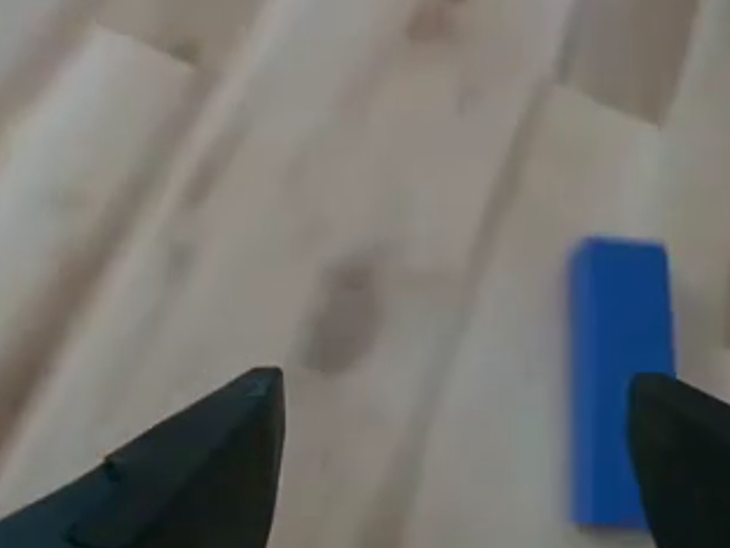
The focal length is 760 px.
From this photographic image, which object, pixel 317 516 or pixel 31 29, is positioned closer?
pixel 317 516

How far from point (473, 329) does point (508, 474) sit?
40mm

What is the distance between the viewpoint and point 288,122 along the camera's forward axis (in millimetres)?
232

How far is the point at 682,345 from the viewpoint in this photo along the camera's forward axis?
0.213 metres

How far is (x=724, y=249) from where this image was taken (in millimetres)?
226

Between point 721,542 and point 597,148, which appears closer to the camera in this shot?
point 721,542

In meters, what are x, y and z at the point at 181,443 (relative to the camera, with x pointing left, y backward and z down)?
(0.019, -0.080, 0.018)

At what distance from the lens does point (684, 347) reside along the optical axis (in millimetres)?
213

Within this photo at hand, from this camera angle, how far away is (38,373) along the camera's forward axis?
0.655 ft

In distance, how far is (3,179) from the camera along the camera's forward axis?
0.718 ft

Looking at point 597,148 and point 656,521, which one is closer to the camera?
point 656,521

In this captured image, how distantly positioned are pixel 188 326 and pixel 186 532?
5.65 inches

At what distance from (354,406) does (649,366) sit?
7.9cm

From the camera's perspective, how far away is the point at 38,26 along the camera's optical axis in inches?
9.38

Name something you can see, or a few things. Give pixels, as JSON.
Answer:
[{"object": "bar", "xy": [618, 411]}]

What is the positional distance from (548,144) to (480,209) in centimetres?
3.3

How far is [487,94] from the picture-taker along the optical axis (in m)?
0.240

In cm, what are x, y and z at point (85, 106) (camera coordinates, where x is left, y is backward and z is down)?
(8.3, -22.9, -5.0)
